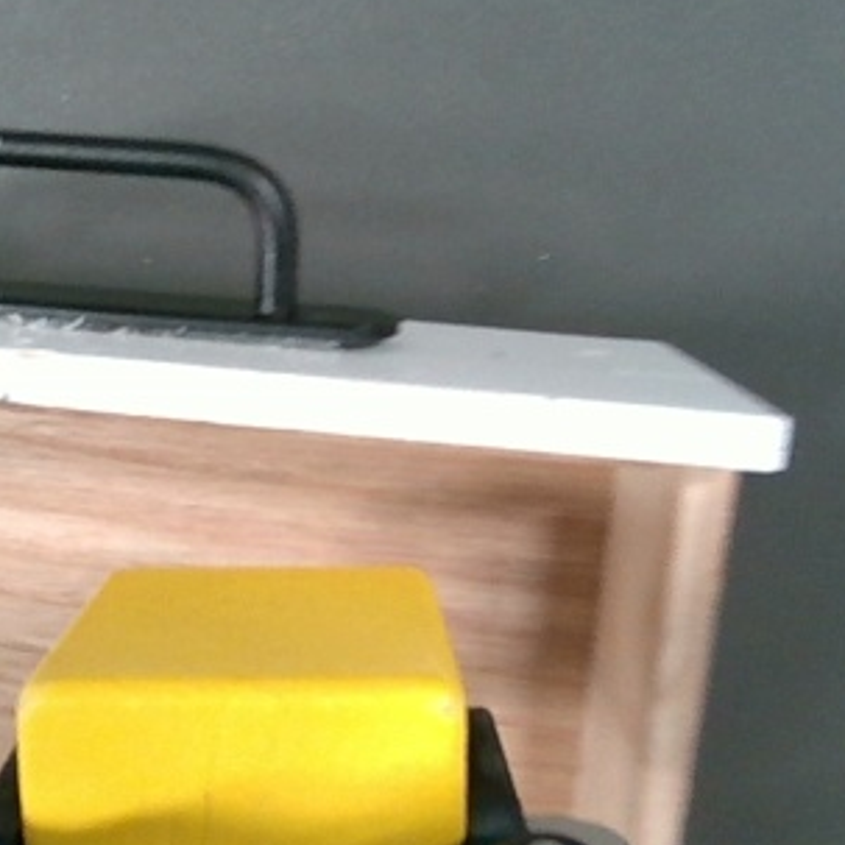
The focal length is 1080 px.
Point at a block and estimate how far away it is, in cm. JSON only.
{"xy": [244, 734], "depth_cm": 11.8}
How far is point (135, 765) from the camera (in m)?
0.118
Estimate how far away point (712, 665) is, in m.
0.379
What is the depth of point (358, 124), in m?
0.341
